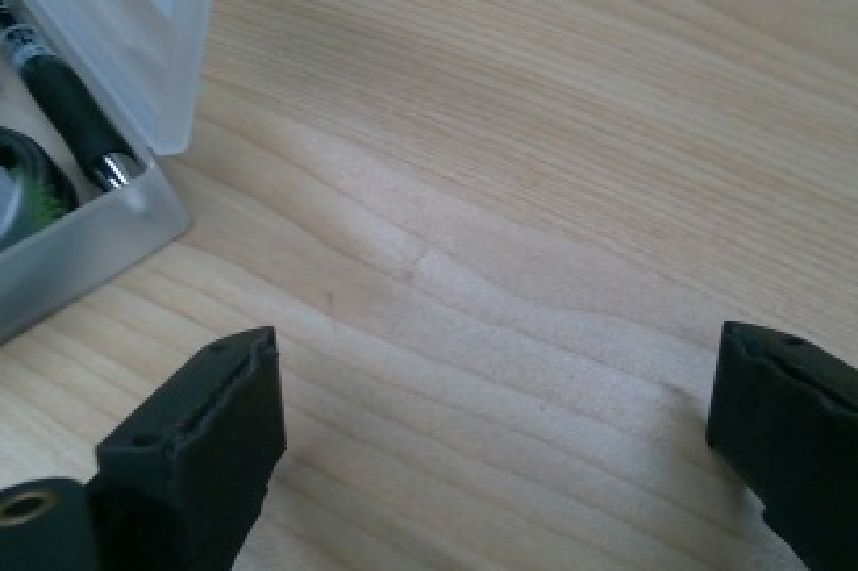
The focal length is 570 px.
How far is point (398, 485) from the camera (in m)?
0.102
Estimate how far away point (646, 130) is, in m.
0.138
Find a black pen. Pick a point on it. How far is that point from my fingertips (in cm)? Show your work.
Where the fingertips would meet: at (491, 348), depth ≈ 11.2 cm
Black pen: at (96, 143), depth ≈ 13.1 cm
Forward = object depth − fingertip depth = 13.1 − 11.2 = 1.9 cm
Right of the fingertips ≈ -8.9 cm
Down from the fingertips ≈ -4.6 cm
Straight-line distance = √(forward² + right² + down²) = √(1.9² + (-8.9)² + (-4.6)²) = 10.2 cm
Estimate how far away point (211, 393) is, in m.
0.068
